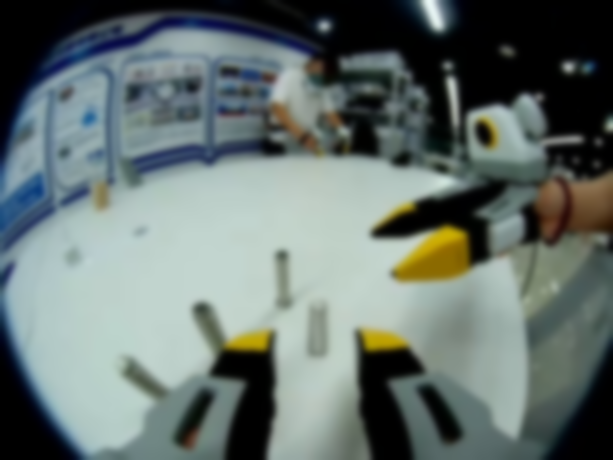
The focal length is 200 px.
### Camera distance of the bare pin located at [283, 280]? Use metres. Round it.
0.17 metres.

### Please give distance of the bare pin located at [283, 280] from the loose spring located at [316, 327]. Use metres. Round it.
0.05 metres.

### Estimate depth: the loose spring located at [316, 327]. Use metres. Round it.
0.17 metres.

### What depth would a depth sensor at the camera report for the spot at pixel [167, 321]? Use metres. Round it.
0.15 metres.

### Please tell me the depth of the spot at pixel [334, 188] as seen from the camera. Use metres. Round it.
0.58 metres.

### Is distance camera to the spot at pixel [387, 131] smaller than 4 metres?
Yes.

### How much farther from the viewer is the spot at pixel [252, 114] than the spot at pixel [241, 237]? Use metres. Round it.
1.76 metres.

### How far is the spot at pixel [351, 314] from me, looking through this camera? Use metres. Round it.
0.18 metres.

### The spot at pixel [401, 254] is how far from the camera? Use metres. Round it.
0.28 metres.

